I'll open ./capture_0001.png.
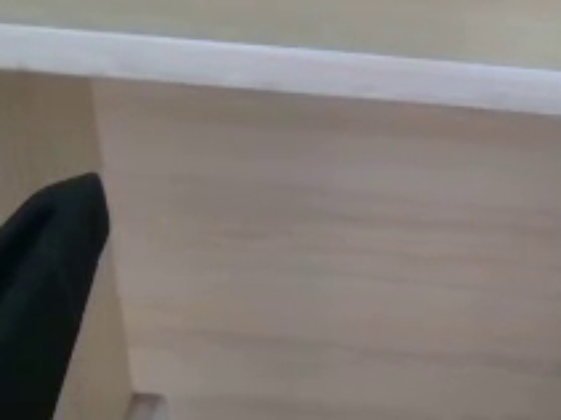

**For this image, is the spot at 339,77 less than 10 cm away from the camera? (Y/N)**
N

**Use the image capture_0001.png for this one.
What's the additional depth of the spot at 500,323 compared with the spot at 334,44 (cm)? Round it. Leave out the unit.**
63

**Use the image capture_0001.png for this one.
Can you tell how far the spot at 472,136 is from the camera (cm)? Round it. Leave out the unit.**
84

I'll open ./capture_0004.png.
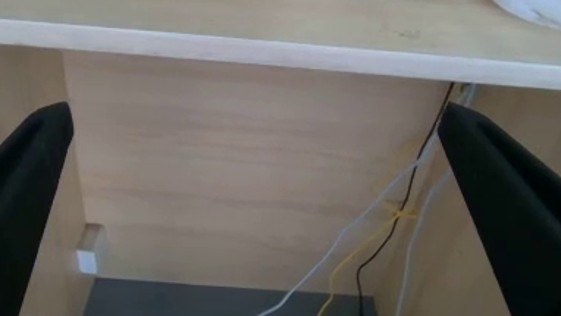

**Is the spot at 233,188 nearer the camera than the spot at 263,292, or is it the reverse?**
spot at 233,188

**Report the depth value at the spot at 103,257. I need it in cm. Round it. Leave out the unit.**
115

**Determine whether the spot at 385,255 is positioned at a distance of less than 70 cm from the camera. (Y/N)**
N

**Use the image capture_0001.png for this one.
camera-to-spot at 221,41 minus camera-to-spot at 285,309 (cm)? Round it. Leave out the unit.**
-67

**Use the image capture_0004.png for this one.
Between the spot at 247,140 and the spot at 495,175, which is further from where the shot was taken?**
spot at 247,140

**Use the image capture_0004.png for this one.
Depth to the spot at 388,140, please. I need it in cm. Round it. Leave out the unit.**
95

